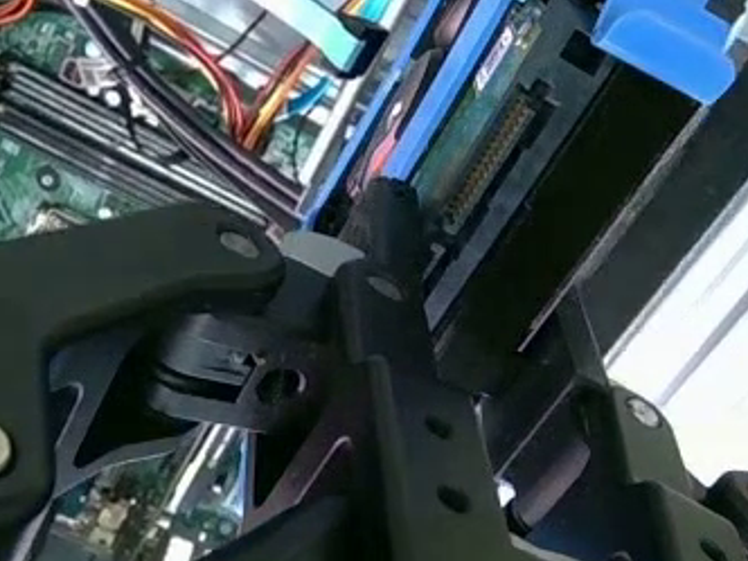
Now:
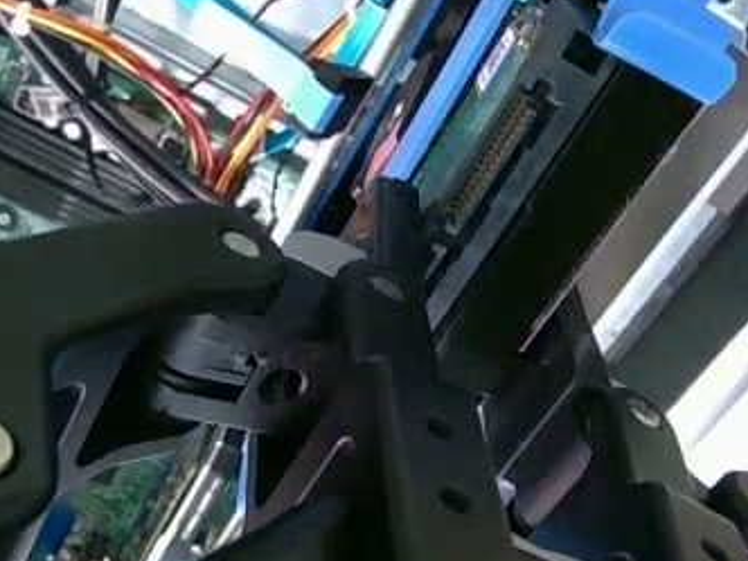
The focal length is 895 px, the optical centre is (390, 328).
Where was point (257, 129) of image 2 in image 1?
[279, 96]
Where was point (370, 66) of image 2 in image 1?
[385, 24]
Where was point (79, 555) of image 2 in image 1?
[109, 495]
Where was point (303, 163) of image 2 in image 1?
[317, 127]
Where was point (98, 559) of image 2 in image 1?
[126, 499]
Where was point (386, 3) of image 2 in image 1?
out of view
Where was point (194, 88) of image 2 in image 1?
[222, 61]
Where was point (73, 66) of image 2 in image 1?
[121, 35]
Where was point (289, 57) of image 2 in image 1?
[321, 11]
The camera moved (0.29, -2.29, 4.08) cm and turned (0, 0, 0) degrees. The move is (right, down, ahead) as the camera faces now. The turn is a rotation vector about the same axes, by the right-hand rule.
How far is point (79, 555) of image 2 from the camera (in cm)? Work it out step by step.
In image 1: (109, 495)
Lens distortion: small
Without the rotation = (109, 495) rotated by (0, 0, 0) degrees = (109, 495)
Disparity in y = 495 - 555 = -60 px
Pixels from centre = 495 - 328 = 167 px
Depth = (focal length * move down - pixels from centre * move ahead) / disparity = (895 * (-2.29) - 167 * 4.08) / (-60) = (-2049.55 - 681.36) / (-60) = -2730.91 / (-60) = 45.5 cm
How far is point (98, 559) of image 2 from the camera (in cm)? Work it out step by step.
In image 1: (126, 499)
Lens distortion: small
Without the rotation = (126, 499) rotated by (0, 0, 0) degrees = (126, 499)
Disparity in y = 499 - 559 = -60 px
Pixels from centre = 499 - 328 = 171 px
Depth = (focal length * move down - pixels from centre * move ahead) / disparity = (895 * (-2.29) - 171 * 4.08) / (-60) = (-2049.55 - 697.68) / (-60) = -2747.23 / (-60) = 45.8 cm
